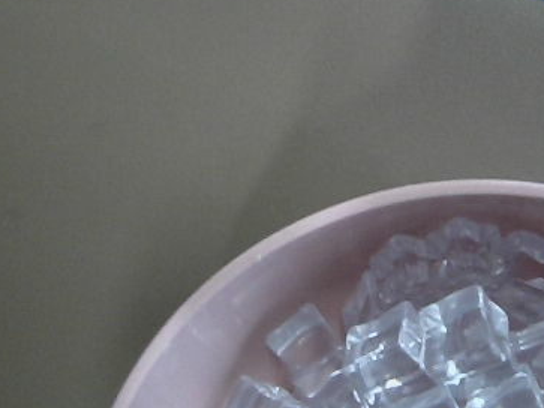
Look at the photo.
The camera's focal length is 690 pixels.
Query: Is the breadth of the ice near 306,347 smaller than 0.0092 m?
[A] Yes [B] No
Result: [B] No
